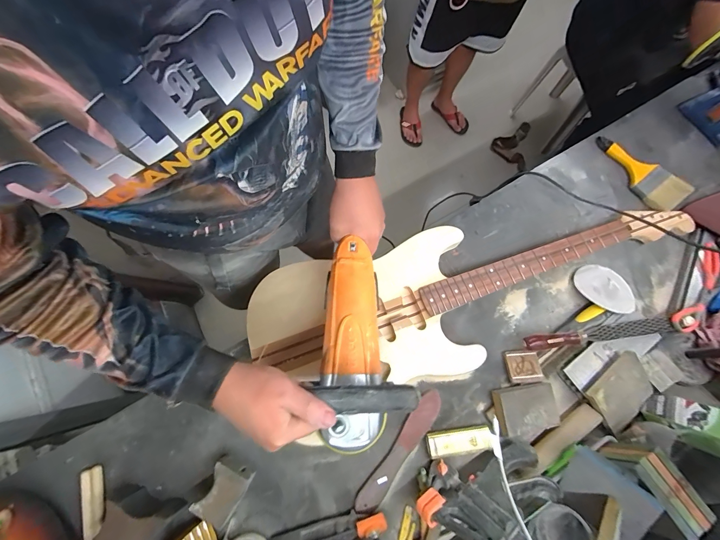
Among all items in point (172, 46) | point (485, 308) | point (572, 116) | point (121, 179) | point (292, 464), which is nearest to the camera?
point (172, 46)

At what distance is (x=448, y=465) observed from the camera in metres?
0.508

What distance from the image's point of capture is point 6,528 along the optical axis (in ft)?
1.395

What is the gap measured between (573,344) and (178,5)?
68.6cm

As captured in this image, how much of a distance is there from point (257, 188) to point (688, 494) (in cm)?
69.2

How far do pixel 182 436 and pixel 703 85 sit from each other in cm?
149.8

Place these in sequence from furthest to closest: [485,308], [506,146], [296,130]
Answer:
[506,146] → [485,308] → [296,130]

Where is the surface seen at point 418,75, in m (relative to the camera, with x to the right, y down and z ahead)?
(0.300, -0.991, 1.581)

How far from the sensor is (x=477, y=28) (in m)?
1.198

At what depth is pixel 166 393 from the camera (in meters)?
0.323

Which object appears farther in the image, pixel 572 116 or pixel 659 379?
pixel 572 116

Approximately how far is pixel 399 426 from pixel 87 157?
0.546m

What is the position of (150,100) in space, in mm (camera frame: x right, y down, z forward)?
(-141, -114, 209)

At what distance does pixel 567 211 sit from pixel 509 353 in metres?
0.367

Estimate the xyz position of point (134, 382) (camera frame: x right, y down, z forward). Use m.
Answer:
(-0.239, 0.119, 0.329)

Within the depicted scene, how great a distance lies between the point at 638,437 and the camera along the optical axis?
0.539 metres

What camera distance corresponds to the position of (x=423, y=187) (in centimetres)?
178.9

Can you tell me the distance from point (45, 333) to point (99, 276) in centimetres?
6.9

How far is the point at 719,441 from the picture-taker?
458 mm

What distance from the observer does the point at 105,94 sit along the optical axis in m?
0.191

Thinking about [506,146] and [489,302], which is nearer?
[489,302]

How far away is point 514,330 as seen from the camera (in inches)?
23.97

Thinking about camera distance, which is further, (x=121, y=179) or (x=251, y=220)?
(x=251, y=220)
